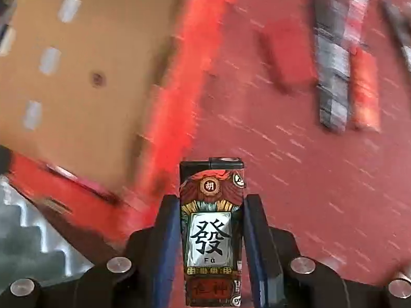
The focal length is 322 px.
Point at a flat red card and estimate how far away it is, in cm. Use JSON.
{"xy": [287, 57], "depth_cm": 28.5}
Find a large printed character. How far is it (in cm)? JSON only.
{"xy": [212, 234], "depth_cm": 11.1}
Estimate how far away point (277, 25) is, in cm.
29.3
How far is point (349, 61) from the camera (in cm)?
26.6
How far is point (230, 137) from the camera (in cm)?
29.7
